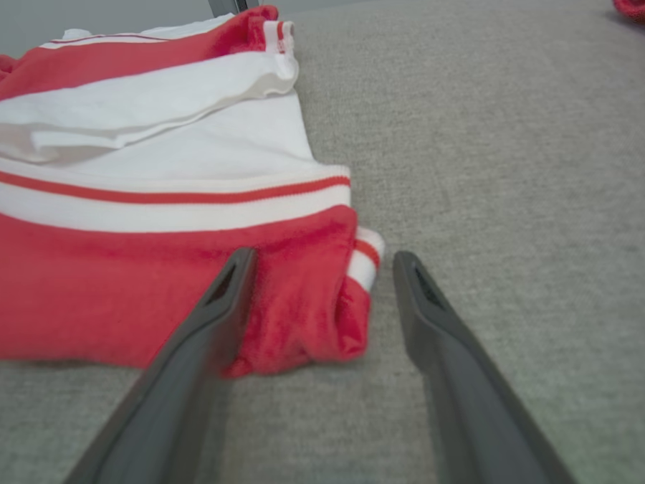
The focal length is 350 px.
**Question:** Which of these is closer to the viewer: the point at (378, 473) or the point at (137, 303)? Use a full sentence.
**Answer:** Between the point at (378, 473) and the point at (137, 303), the lens is nearest to the point at (378, 473).

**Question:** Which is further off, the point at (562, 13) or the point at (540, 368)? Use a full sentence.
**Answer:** Seen from the camera, of the point at (562, 13) and the point at (540, 368) the further one is the point at (562, 13).

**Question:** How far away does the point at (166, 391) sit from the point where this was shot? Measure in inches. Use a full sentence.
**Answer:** The range from the camera to the point at (166, 391) is 2.5 inches.

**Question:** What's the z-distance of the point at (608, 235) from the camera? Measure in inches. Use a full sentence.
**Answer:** Relative to the camera, the point at (608, 235) sits at a depth of 3.7 inches.

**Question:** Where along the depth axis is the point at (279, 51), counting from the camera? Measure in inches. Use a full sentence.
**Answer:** The point at (279, 51) appears at a camera distance of 6.5 inches.

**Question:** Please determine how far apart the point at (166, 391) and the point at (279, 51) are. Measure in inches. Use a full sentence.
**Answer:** In the real scene, the point at (166, 391) and the point at (279, 51) are separated by 6.0 inches, point to point.

